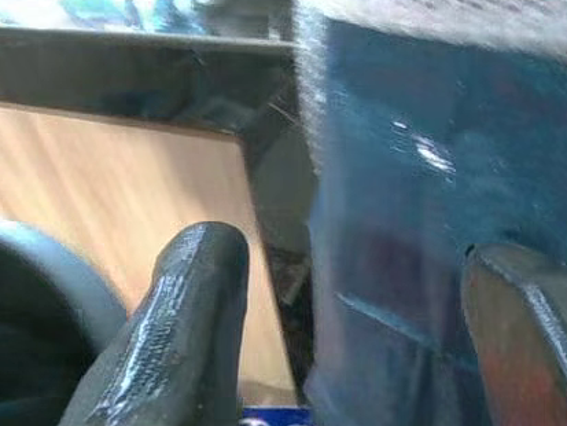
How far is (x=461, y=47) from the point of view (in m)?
0.255

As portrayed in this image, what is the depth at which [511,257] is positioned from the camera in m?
0.085

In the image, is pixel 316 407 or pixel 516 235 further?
pixel 316 407

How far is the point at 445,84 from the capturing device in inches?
10.89

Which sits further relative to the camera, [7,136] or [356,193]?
[7,136]

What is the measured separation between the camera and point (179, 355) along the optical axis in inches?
2.58

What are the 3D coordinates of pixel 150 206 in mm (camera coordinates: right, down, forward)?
(-170, -8, 725)

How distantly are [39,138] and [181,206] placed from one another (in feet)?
0.749

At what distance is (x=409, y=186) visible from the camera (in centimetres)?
33.8

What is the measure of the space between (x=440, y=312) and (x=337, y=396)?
206 millimetres

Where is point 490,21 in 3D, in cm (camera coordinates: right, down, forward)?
(9.0, -8.3, 23.7)

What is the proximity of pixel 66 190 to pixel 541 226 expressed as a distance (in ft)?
2.205

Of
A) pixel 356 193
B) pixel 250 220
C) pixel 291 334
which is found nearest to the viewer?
pixel 356 193

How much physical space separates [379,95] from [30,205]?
2.298ft

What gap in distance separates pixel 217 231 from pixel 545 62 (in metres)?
0.200

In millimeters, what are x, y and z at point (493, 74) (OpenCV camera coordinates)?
(98, -64, 255)

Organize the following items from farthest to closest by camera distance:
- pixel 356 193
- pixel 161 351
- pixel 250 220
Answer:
pixel 250 220 → pixel 356 193 → pixel 161 351

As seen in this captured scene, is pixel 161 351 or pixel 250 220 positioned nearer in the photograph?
pixel 161 351

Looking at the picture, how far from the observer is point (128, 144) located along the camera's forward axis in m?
0.665

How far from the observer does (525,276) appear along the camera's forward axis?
0.253 feet

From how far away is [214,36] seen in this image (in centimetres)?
48.0

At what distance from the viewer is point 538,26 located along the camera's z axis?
0.227 metres
